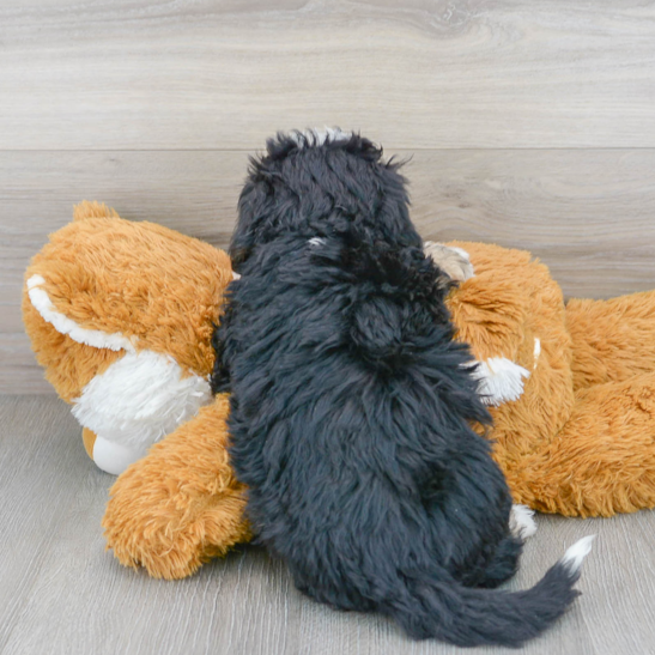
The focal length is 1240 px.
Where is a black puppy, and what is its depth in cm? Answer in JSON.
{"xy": [367, 405], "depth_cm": 74.2}
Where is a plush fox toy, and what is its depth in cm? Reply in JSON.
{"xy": [532, 370], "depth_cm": 84.3}
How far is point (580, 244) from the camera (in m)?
1.00
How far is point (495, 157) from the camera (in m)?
0.97
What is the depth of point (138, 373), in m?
0.85
